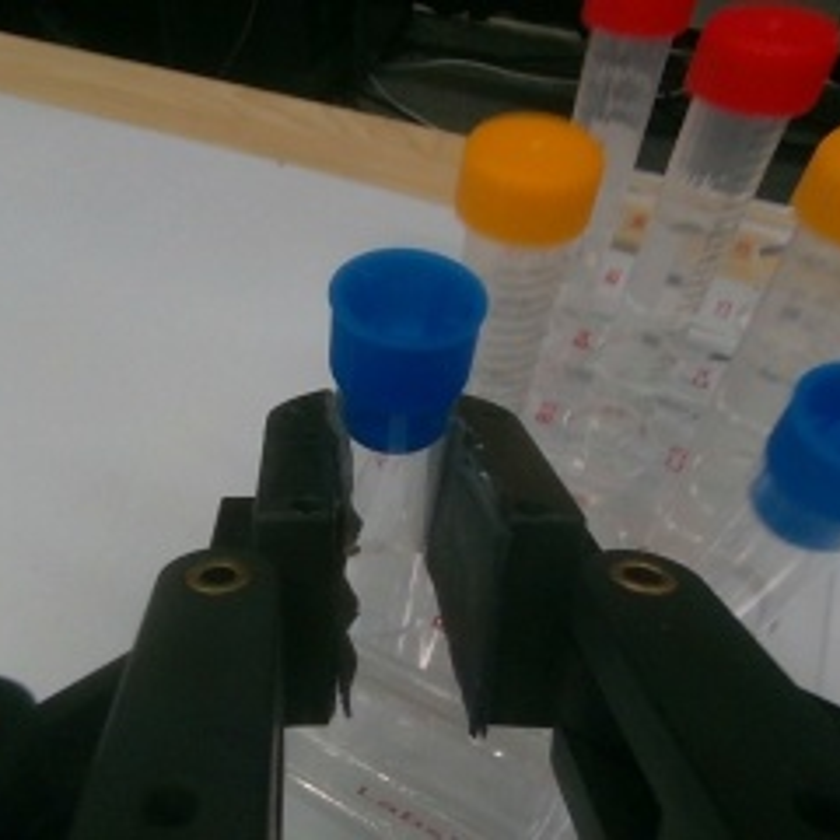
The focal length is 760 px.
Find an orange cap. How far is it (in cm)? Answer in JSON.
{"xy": [537, 159], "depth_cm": 11.0}
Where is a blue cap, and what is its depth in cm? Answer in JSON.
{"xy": [407, 295], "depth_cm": 6.8}
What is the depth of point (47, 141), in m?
0.364
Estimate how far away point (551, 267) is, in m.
0.117
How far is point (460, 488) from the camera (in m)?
0.083
